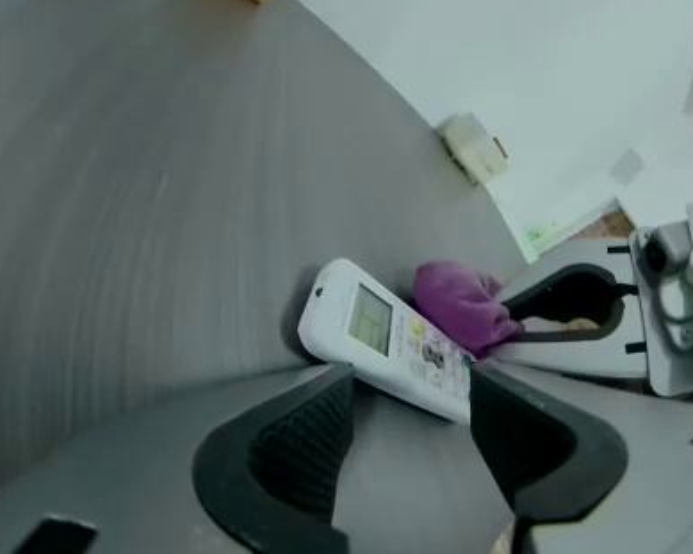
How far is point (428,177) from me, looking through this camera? 38.8 cm
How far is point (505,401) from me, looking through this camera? 6.8 cm
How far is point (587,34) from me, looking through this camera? 39.5 cm
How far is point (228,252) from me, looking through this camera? 11.3 cm
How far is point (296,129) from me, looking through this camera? 18.8 cm
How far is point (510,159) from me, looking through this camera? 88.6 cm
